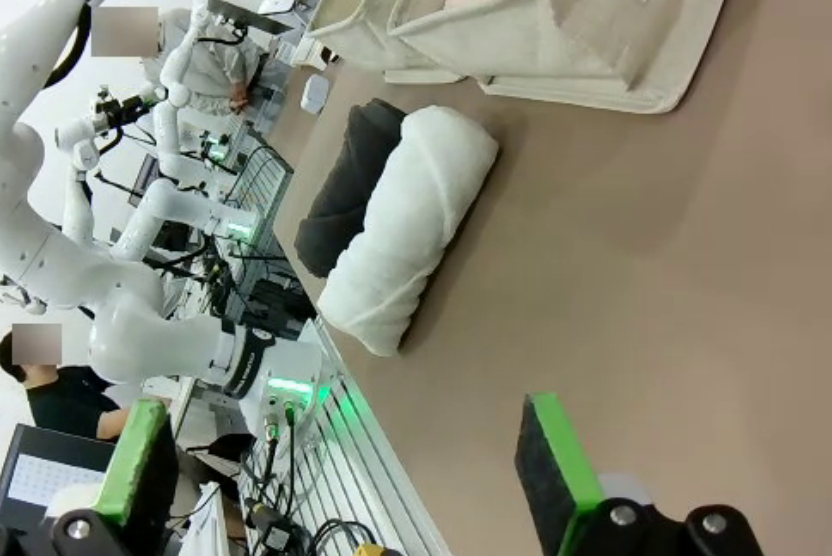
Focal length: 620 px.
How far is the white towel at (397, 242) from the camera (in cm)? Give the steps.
True span ≈ 20.4 cm
Opposite edges: (352, 334), (461, 115)
Span in pixels = √((461 − 352)² + (334 − 115)²) = 245 px
Depth = focal length × true span ÷ span in pixels = 620 × 20.4 ÷ 245 = 51.6 cm
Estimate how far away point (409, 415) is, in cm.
50.4
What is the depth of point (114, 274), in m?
0.970
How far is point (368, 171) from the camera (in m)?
0.677
